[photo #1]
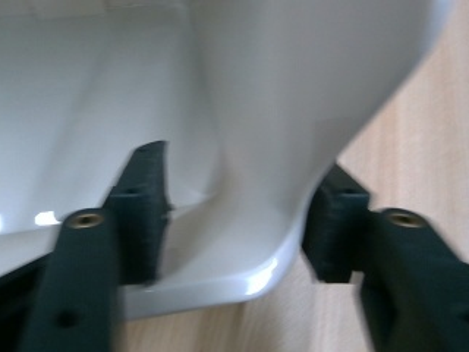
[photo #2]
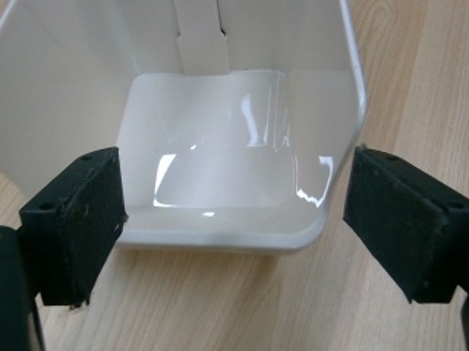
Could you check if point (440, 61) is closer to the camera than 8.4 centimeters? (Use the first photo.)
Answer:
No.
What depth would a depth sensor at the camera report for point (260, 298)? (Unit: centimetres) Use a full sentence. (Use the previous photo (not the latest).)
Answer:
The camera's distance to point (260, 298) comes out to 12.7 centimeters.
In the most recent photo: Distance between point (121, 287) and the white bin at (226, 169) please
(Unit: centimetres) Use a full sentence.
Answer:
The straight-line distance between point (121, 287) and the white bin at (226, 169) is 9.8 centimeters.
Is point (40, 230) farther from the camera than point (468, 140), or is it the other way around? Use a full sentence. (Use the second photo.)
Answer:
As for point (40, 230) and point (468, 140), the farther away is point (468, 140).
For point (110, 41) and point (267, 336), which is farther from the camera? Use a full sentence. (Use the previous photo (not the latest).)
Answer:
Between point (110, 41) and point (267, 336), the more distant from the lens is point (110, 41).
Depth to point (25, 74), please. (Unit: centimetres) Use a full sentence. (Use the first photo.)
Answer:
The depth at point (25, 74) is 16.2 centimeters.
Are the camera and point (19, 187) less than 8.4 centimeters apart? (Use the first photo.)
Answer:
No.
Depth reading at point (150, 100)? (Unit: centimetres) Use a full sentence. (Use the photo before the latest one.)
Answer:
Point (150, 100) has a depth from the camera of 16.5 centimeters.
